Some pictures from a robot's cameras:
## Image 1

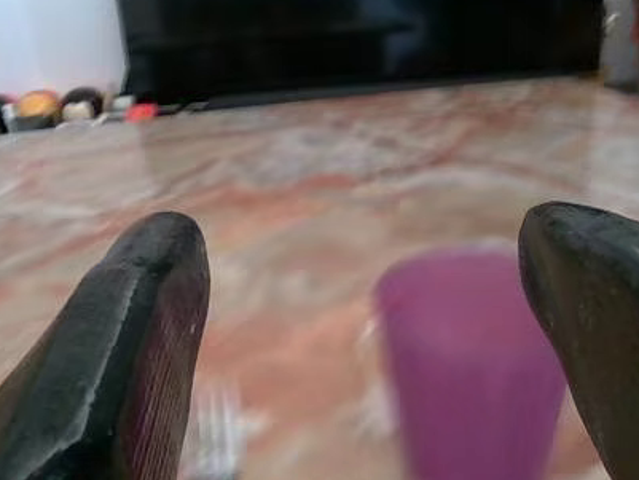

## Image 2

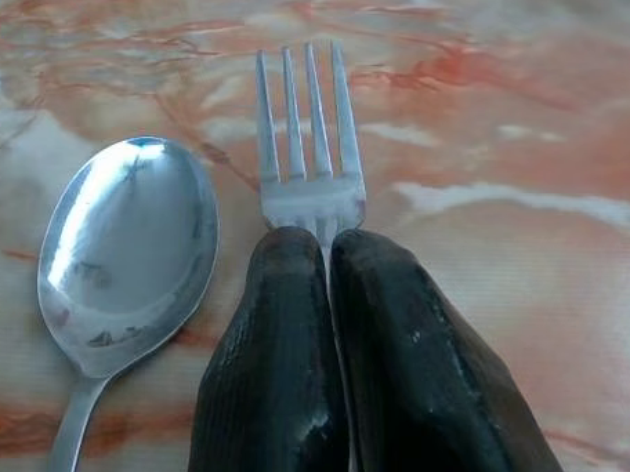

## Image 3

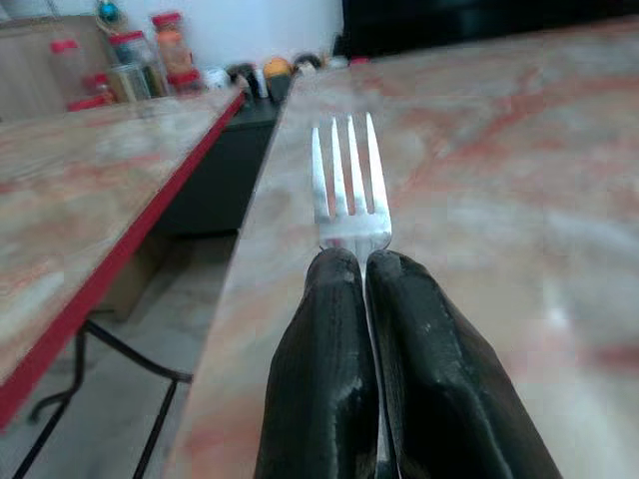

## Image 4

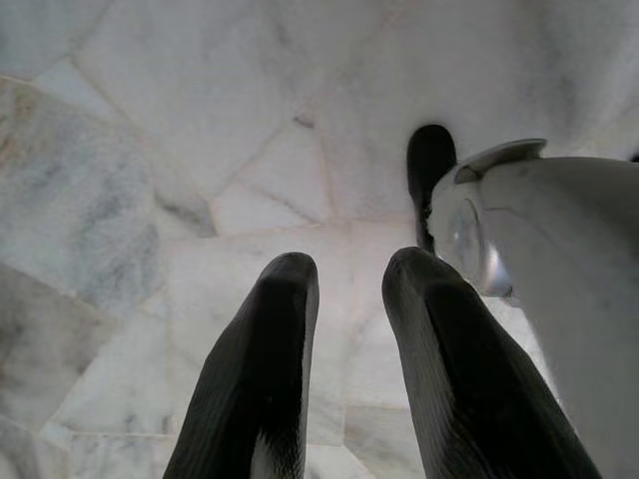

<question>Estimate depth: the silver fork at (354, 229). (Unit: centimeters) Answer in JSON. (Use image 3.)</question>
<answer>{"result_cm": 12.2}</answer>
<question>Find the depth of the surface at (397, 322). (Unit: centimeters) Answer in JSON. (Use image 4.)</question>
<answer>{"result_cm": 9.3}</answer>
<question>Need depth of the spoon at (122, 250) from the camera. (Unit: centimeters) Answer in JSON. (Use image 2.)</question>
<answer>{"result_cm": 11.7}</answer>
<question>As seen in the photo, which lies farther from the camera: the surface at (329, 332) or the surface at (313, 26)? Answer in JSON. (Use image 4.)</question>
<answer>{"result": "surface at (329, 332)"}</answer>
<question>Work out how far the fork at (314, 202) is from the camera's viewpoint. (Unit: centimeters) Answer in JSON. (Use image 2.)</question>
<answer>{"result_cm": 13.8}</answer>
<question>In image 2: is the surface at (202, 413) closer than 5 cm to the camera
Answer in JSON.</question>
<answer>{"result": false}</answer>
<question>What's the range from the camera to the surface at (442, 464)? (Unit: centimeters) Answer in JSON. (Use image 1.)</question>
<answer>{"result_cm": 25.0}</answer>
